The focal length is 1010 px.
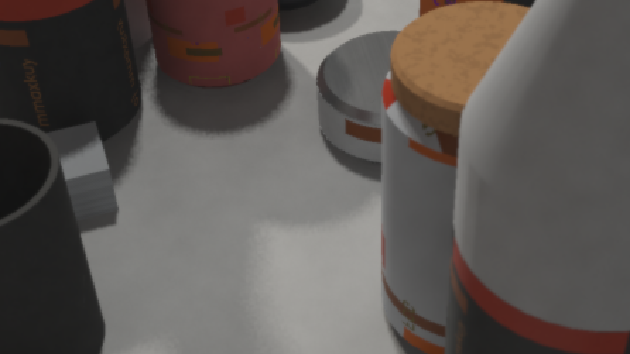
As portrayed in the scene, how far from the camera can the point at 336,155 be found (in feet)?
1.808

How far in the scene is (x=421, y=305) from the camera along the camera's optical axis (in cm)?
42.4

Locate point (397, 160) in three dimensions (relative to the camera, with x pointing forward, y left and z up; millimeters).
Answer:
(386, -32, 7)

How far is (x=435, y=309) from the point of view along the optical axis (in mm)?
421

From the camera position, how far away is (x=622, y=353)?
272 mm

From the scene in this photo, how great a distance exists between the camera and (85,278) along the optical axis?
17.01 inches

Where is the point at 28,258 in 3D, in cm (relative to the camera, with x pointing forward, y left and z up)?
(39.0, 11.1, -3.2)

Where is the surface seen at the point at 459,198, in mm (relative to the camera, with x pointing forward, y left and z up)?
(281, -40, -6)

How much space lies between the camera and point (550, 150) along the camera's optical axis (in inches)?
9.54

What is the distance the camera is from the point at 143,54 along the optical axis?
2.070ft

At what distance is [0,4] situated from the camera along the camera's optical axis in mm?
491

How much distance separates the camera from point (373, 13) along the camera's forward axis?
0.655 meters

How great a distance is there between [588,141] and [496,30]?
0.510 ft
